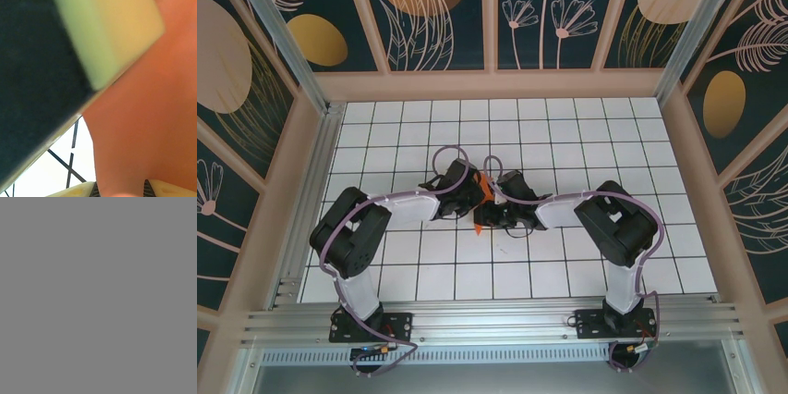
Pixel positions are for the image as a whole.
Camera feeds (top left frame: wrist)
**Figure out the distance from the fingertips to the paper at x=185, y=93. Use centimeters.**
5.1

